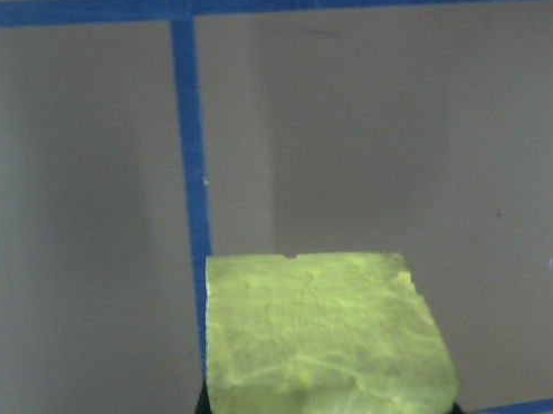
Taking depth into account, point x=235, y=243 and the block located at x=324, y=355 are 13.6 centimetres apart.
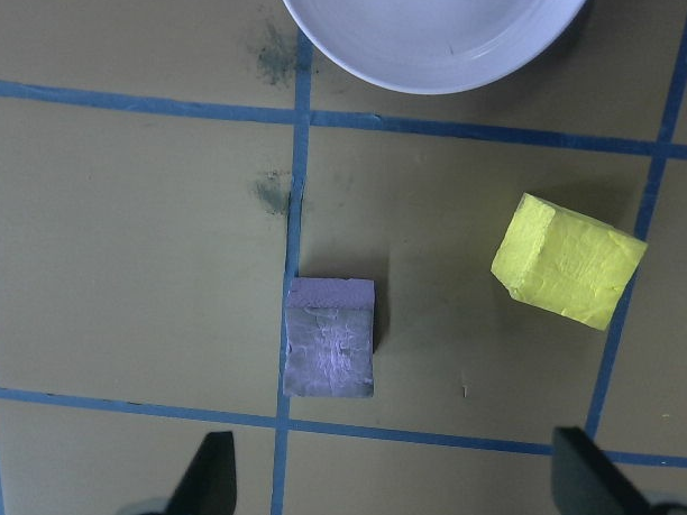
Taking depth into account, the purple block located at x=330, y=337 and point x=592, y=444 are 21.0 centimetres apart.
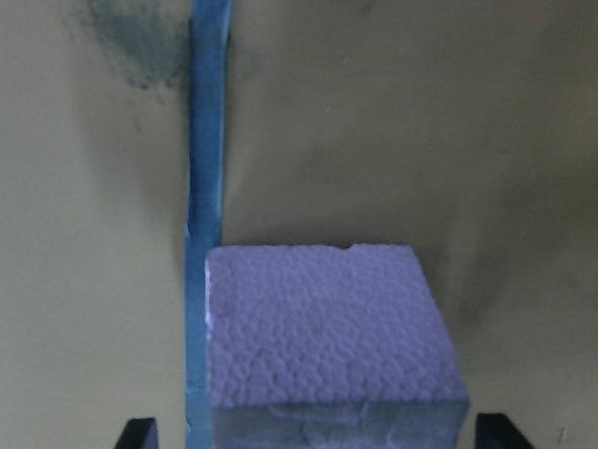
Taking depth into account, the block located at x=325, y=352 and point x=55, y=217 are 8.5 centimetres apart.
